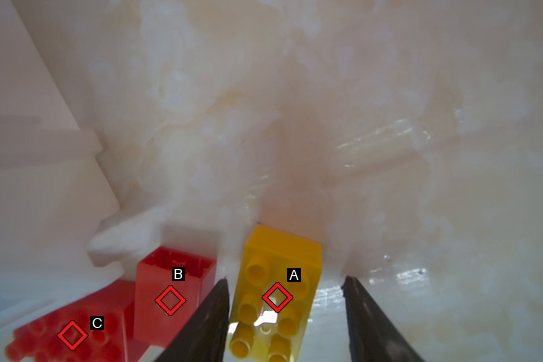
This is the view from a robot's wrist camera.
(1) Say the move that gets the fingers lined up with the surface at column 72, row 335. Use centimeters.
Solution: 10 cm left; 2 cm down.
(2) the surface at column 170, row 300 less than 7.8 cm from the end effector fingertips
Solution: Yes.
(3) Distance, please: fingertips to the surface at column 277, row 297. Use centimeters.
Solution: 1 cm.
